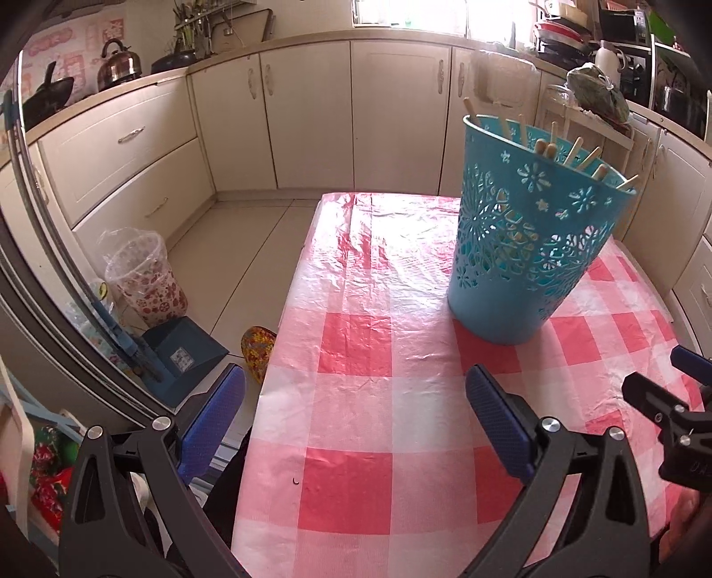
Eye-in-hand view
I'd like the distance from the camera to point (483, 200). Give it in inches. approximately 5.9 in
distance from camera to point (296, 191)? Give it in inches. approximately 48.9 in
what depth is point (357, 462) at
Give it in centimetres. approximately 14.9 cm
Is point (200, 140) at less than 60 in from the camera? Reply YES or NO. YES
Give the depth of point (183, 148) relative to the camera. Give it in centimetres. approximately 95.6 cm
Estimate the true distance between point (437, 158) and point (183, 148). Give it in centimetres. approximately 113.2 cm
